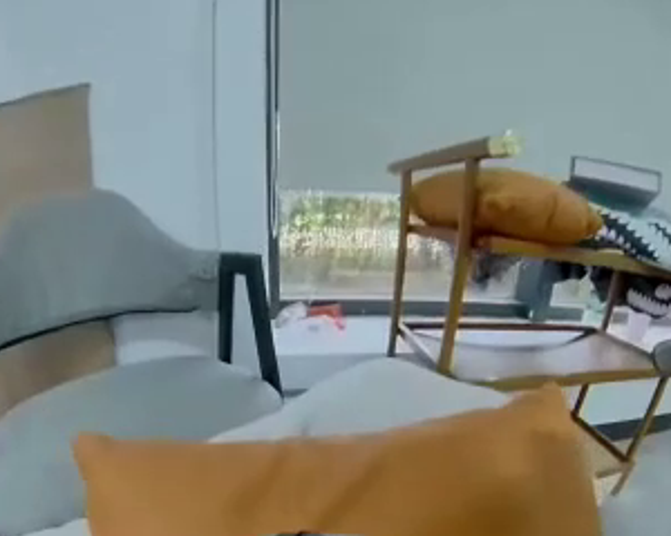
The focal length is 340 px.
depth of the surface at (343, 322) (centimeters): 93.7
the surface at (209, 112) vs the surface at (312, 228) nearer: surface at (209, 112)
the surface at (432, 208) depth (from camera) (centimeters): 60.5
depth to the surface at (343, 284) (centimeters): 103.8
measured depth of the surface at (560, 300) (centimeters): 108.6
